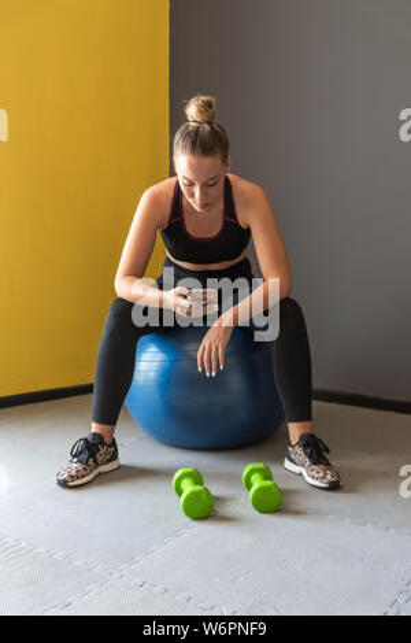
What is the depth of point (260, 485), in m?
1.651
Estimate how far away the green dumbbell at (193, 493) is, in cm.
160.7
